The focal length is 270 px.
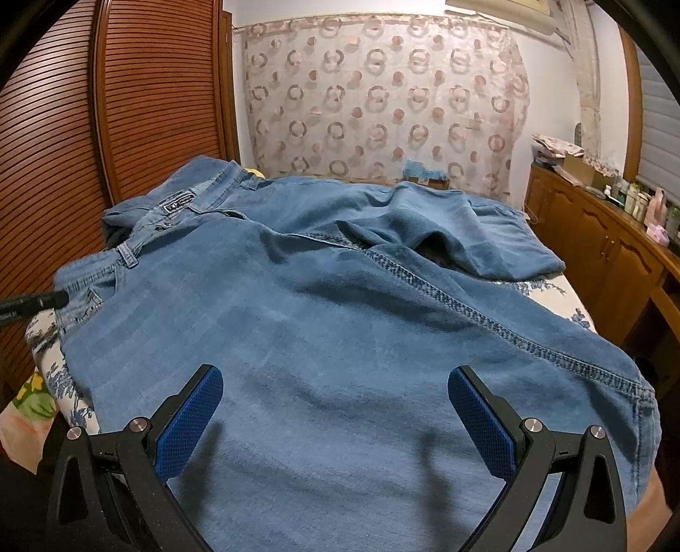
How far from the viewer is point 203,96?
3.166 ft

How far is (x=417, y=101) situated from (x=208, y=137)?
1.453m

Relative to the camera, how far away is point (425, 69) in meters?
1.489

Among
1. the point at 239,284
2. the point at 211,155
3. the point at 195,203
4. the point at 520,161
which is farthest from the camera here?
the point at 520,161

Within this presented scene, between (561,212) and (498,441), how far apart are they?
186.2cm

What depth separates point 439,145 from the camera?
70.19 inches

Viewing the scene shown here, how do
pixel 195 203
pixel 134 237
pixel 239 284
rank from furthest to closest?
pixel 195 203 > pixel 134 237 > pixel 239 284

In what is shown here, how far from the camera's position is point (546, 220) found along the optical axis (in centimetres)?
145.9

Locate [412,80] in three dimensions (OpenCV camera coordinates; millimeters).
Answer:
(531, -1438, 1564)

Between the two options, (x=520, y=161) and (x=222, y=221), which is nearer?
(x=222, y=221)

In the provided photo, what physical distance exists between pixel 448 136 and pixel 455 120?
139 mm

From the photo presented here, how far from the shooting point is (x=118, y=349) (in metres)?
0.166

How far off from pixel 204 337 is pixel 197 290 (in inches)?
2.28

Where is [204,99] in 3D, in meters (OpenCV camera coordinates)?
(-0.628, -0.851, 0.975)

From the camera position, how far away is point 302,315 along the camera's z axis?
0.213 m

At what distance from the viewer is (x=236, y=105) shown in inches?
73.39

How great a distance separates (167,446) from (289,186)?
1.417 feet

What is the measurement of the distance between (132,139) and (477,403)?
3.685ft

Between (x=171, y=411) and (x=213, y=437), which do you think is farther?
(x=213, y=437)

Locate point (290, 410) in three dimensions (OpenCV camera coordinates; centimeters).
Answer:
(-2.9, 8.0, 14.6)

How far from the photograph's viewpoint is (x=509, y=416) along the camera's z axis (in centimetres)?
6.9

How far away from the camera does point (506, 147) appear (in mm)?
1596

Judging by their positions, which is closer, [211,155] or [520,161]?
[211,155]
